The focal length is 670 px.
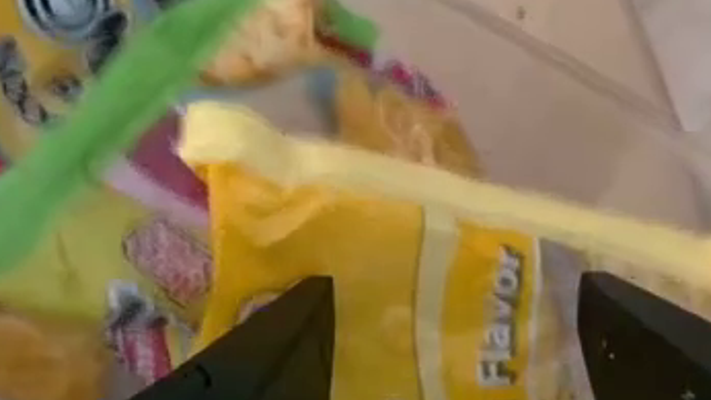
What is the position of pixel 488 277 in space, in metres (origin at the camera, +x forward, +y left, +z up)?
(0.108, -0.022, -0.013)

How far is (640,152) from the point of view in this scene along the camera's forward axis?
0.677ft

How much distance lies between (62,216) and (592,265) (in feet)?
0.314

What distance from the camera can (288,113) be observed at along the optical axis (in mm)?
125

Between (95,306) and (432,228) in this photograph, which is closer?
(432,228)

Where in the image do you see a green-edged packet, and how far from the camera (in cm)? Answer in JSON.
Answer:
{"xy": [79, 173], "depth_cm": 12.5}

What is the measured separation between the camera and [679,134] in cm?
20.8

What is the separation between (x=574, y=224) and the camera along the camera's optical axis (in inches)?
4.36

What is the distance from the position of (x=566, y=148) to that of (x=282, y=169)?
13.3cm

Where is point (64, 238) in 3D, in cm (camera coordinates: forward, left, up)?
(12.7, 5.4, -0.7)

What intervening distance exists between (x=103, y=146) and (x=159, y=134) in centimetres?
1.0

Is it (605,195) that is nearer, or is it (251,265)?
(251,265)

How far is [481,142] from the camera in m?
0.210

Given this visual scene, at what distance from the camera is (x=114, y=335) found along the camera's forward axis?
0.445 ft

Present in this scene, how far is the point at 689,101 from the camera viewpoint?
0.211 metres

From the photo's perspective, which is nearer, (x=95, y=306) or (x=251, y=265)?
(x=251, y=265)

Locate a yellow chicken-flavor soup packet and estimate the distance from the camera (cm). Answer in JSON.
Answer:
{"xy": [405, 296], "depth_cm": 10.7}

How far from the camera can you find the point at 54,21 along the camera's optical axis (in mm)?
149

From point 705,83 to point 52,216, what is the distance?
198 millimetres
